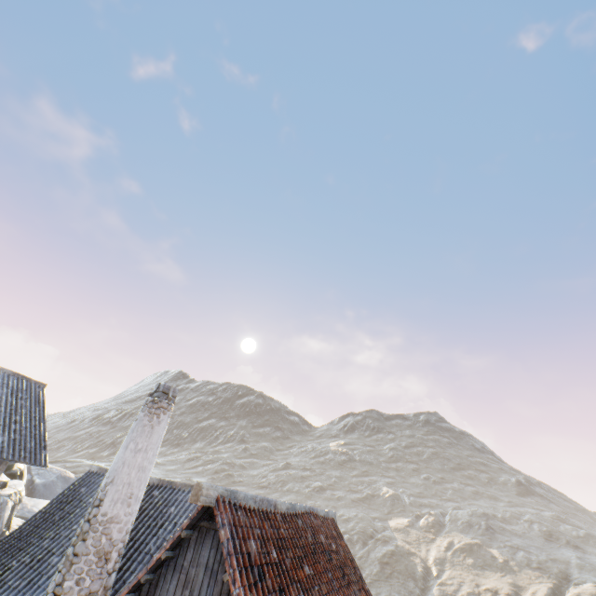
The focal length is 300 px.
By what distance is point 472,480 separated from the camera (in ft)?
233

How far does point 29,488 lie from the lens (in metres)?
27.4

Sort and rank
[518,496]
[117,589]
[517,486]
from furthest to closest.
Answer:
[517,486]
[518,496]
[117,589]

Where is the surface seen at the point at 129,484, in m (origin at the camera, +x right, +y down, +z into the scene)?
(-3.67, 4.08, 6.50)

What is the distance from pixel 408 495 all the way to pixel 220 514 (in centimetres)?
6539

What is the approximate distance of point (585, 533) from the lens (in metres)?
47.5

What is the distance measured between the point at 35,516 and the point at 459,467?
307ft

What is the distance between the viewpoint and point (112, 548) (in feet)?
19.5

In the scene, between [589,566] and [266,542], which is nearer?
[266,542]

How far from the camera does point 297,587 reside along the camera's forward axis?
6.09 meters

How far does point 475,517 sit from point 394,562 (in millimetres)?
21252

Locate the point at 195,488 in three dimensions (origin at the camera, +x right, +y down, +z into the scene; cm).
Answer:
(-182, 337, 527)

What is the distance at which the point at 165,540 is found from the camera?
7520 mm

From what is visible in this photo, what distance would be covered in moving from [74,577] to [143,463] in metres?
2.01

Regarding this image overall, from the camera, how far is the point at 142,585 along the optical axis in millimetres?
5312

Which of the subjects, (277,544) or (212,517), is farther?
(277,544)

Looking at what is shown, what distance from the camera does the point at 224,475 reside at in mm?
60594

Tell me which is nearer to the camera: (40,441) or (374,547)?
(40,441)

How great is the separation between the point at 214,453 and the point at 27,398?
73.3m

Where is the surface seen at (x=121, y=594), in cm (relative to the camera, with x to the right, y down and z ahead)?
(-304, 510, 513)

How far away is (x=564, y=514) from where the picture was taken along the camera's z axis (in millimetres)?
60250

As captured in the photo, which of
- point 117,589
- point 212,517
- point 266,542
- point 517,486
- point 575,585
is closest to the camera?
point 212,517

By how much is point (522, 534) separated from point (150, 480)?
61.0 m
